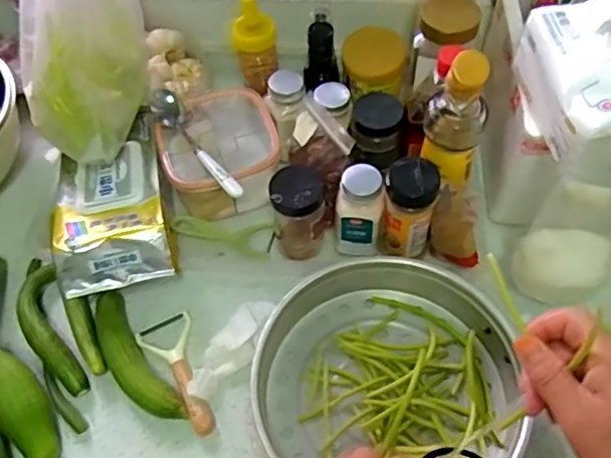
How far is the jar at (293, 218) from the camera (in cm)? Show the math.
Edge pixels: (292, 164), (307, 259)
Physical span ≈ 10.8 cm
Span in pixels = √((307 − 292)² + (259 − 164)²) = 96 px
Focal length ≈ 600 px
Depth = focal length × physical span ÷ span in pixels = 600 × 10.8 ÷ 96 = 67.5 cm
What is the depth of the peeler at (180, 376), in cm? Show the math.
Edge pixels: (157, 323), (211, 431)
Physical span ≈ 12.7 cm
Span in pixels = √((211 − 157)² + (431 − 323)²) = 121 px
Depth = focal length × physical span ÷ span in pixels = 600 × 12.7 ÷ 121 = 63.0 cm
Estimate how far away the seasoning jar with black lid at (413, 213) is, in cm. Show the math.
Edge pixels: (417, 156), (403, 257)
Physical span ≈ 11.0 cm
Span in pixels = √((417 − 403)² + (257 − 156)²) = 102 px
Depth = focal length × physical span ÷ span in pixels = 600 × 11.0 ÷ 102 = 64.7 cm
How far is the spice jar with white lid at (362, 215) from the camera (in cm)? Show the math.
Edge pixels: (362, 163), (356, 256)
Physical span ≈ 10.3 cm
Span in pixels = √((362 − 356)² + (256 − 163)²) = 93 px
Depth = focal length × physical span ÷ span in pixels = 600 × 10.3 ÷ 93 = 66.5 cm
